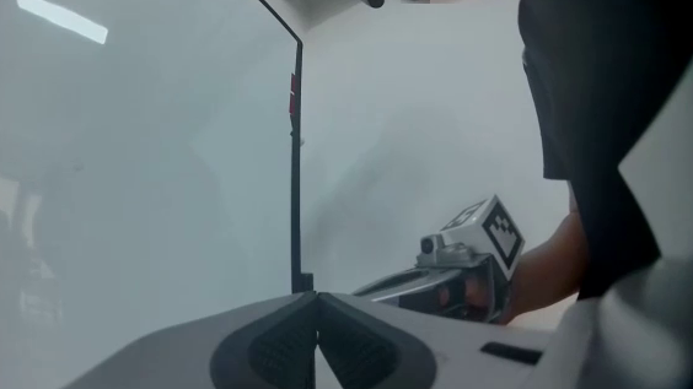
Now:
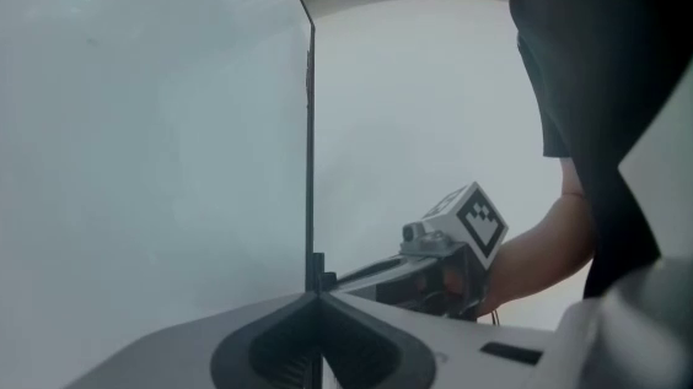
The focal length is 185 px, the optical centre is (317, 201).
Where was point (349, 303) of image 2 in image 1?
on the gripper
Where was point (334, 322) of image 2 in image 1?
on the gripper
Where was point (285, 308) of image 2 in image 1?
on the gripper
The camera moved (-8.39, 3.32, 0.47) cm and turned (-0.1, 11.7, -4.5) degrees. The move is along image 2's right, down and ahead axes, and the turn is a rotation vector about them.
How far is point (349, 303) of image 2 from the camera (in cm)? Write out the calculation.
In image 1: it moves with the camera, so can't triangulate
Estimated depth ~ 9.1 cm
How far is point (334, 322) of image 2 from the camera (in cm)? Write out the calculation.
In image 1: it moves with the camera, so can't triangulate
Estimated depth ~ 8.7 cm
